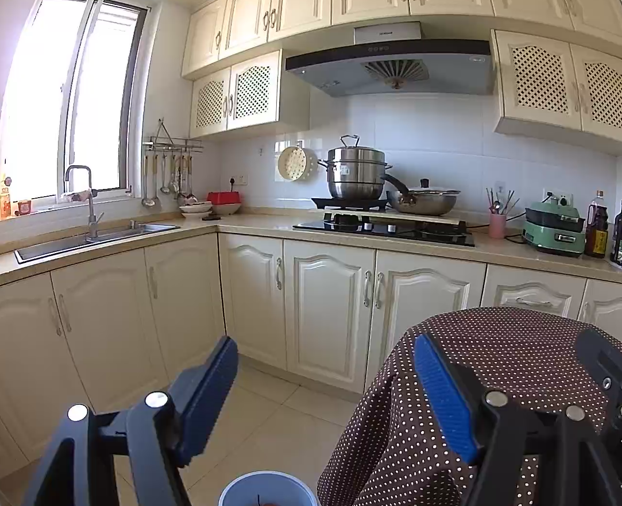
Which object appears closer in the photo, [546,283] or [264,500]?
[264,500]

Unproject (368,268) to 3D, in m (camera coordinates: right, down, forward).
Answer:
(0.210, 0.058, 1.083)

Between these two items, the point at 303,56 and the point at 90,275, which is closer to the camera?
the point at 90,275

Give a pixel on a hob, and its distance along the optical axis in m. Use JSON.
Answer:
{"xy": [385, 228], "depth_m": 1.177}

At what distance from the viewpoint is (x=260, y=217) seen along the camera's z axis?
5.644 ft

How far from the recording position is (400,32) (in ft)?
3.25

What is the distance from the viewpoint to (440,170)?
1368 millimetres

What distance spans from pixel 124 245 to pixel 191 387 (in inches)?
44.54

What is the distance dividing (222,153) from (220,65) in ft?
2.29

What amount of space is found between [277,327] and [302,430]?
19.35 inches

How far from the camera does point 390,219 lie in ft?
3.72

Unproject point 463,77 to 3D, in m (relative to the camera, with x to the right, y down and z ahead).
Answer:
(0.662, -0.788, 1.026)

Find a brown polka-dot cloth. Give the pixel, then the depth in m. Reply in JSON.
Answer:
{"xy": [515, 365], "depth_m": 0.379}

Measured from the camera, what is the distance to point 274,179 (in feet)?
6.19

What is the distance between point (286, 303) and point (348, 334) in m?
0.31

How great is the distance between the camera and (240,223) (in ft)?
4.74

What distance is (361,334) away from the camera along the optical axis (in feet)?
3.78

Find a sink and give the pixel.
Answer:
[101, 237]

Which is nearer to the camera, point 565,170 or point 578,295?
point 578,295

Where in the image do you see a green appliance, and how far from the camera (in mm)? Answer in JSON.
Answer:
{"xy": [554, 229], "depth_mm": 809}

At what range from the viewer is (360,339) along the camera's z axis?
45.64 inches
